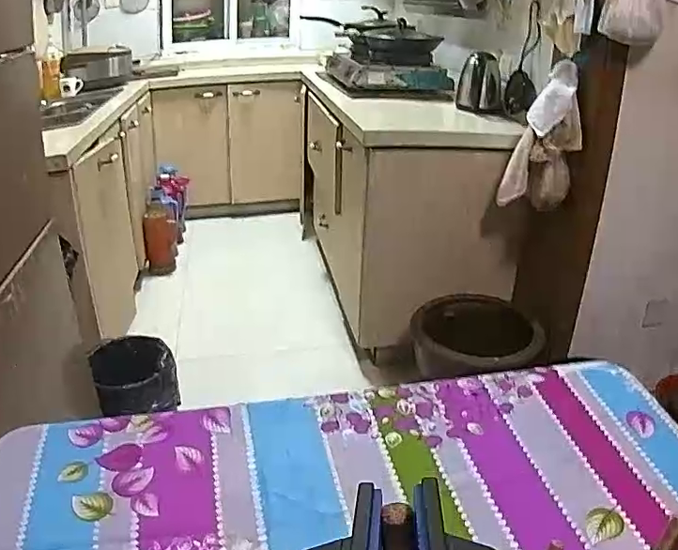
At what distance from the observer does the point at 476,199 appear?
1.69 metres

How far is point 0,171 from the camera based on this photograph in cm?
83.9

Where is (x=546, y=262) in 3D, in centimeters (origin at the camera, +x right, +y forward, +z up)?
(62.6, 168.3, 4.7)

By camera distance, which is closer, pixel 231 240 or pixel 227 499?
pixel 227 499

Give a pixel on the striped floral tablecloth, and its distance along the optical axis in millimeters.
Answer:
[209, 485], 517 millimeters

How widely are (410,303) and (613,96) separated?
2.960ft

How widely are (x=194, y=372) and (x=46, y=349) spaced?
3.033ft

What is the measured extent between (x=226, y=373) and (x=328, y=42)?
2.18 metres

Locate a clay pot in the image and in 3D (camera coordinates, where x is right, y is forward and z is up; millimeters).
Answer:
(474, 336), at (419, 1750, -188)

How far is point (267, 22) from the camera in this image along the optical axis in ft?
10.73

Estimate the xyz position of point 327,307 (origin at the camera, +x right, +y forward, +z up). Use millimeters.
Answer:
(-47, 2316, -129)

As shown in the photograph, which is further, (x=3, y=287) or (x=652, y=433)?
(x=3, y=287)

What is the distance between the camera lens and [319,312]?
228.3 centimetres

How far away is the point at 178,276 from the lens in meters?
2.56

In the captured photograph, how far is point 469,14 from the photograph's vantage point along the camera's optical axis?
203.6 centimetres

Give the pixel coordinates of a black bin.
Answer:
(132, 373)

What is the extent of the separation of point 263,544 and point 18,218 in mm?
764

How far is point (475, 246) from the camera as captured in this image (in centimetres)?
177.6

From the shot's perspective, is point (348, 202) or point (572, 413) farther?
point (348, 202)

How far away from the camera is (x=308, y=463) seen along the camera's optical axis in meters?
0.55

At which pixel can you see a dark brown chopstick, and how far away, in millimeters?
(395, 549), 112 millimeters
